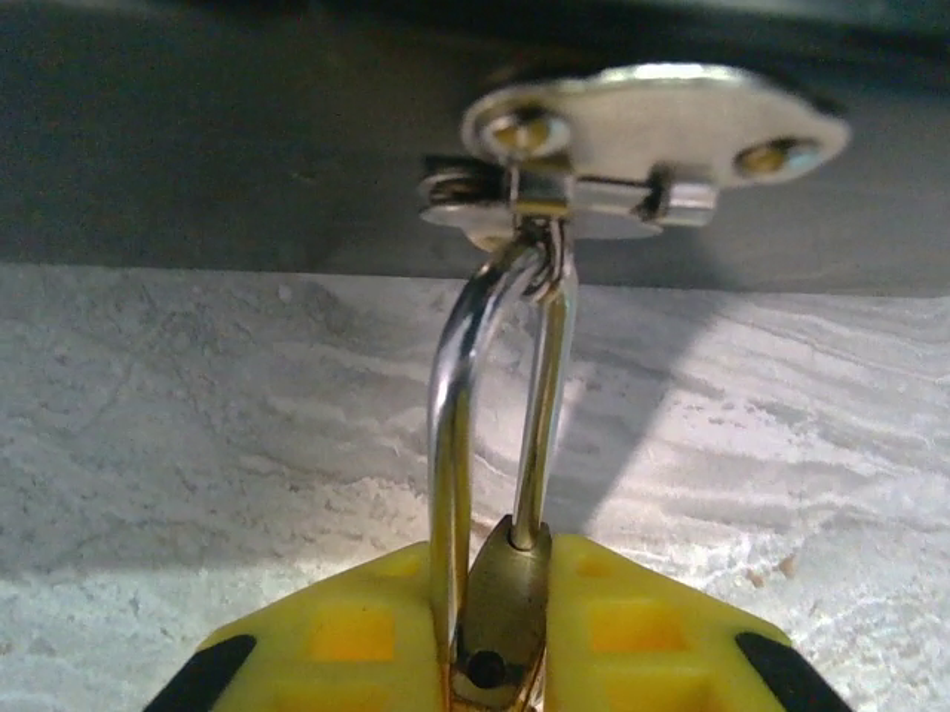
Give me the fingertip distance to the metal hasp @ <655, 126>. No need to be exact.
7 centimeters
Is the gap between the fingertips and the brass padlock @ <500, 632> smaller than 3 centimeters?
yes
